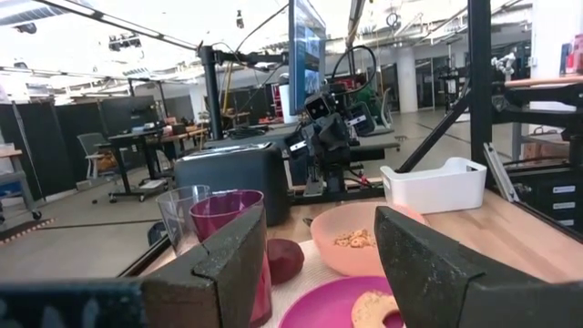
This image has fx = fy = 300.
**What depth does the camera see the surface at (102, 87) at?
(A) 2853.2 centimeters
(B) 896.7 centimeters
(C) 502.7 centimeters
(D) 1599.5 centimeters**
(C) 502.7 centimeters

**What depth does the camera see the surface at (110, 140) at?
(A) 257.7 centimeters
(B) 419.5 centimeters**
(B) 419.5 centimeters

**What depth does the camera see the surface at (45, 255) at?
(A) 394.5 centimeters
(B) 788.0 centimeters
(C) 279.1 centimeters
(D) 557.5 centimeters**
(C) 279.1 centimeters

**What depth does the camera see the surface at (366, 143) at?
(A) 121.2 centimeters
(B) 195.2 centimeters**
(A) 121.2 centimeters

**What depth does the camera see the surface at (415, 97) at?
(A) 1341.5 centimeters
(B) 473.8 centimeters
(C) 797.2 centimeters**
(B) 473.8 centimeters

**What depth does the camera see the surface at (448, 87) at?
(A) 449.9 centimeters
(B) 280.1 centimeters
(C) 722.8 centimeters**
(A) 449.9 centimeters

